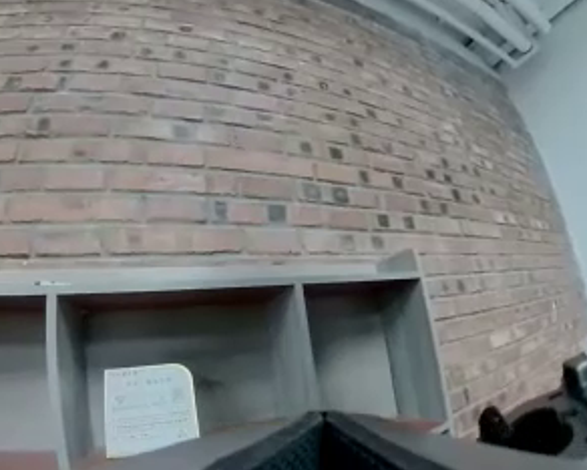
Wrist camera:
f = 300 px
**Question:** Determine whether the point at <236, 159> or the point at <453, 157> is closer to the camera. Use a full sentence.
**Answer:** Depth-wise, of the point at <236, 159> and the point at <453, 157>, the nearer is the point at <236, 159>.

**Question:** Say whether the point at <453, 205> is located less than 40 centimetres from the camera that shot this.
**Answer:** No.

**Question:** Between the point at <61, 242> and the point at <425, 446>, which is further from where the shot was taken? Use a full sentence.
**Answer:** Between the point at <425, 446> and the point at <61, 242>, the more distant from the lens is the point at <61, 242>.

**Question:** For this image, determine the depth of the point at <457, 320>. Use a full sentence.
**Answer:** The z-distance from the camera to the point at <457, 320> is 71.9 centimetres.

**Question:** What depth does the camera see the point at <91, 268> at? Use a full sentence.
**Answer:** Looking through the camera, the point at <91, 268> is about 45.3 centimetres away.

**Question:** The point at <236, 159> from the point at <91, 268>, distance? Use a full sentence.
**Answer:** Taking depth into account, the point at <236, 159> and the point at <91, 268> are 34.9 centimetres apart.

